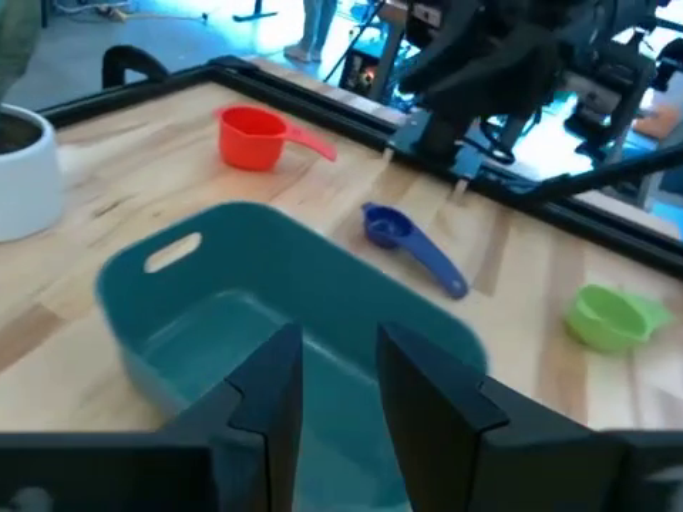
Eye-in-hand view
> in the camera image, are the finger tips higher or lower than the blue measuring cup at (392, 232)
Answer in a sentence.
The finger tips are lower in the camera image.
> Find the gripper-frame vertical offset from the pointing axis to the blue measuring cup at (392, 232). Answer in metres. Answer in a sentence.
In the gripper frame, the vertical correction needed to align with the blue measuring cup at (392, 232) is 0.086 metres down.
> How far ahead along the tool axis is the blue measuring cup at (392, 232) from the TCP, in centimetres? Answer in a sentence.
To be level with the blue measuring cup at (392, 232), the gripper must still advance 38.4 centimetres.
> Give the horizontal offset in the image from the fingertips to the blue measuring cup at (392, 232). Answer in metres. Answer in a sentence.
Measured left/right from the fingertips, the blue measuring cup at (392, 232) sits 0.093 metres to the right.
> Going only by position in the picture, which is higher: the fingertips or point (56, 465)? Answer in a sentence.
The fingertips are higher in the picture.
